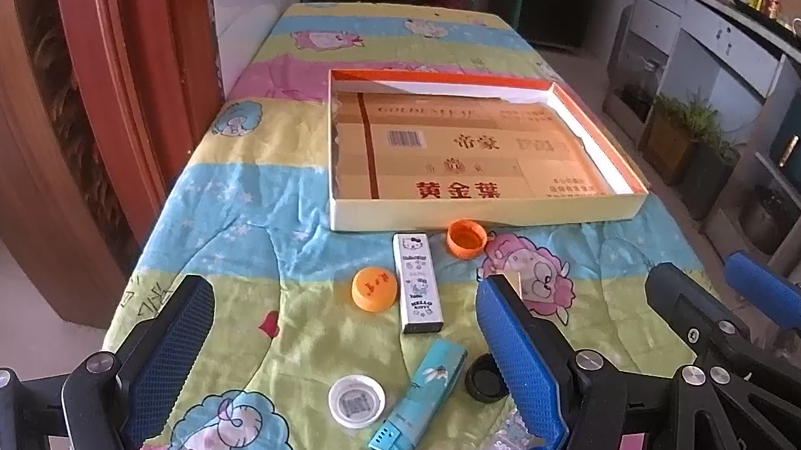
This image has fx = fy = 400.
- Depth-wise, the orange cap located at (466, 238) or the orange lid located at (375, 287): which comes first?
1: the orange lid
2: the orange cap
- 1
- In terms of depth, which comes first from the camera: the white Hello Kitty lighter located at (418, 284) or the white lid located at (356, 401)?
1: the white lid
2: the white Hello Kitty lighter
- 1
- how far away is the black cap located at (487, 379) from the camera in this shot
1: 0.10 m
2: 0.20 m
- 2
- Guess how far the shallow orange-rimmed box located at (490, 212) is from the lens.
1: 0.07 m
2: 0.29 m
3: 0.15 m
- 2
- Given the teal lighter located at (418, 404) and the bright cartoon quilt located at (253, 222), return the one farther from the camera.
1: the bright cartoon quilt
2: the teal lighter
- 1
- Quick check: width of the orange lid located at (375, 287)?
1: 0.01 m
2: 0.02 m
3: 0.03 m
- 3
